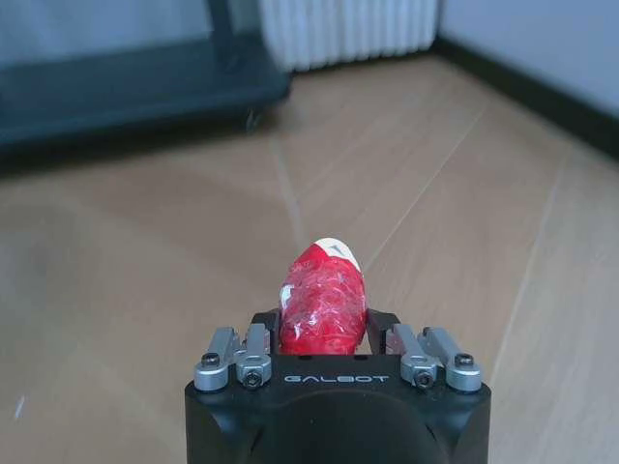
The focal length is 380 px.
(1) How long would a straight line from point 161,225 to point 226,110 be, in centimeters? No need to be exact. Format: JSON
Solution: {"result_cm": 22}
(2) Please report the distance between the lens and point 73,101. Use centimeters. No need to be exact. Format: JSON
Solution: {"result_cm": 62}
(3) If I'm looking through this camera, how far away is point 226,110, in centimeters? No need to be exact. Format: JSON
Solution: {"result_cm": 60}
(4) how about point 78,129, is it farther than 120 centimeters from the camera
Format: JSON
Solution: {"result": false}
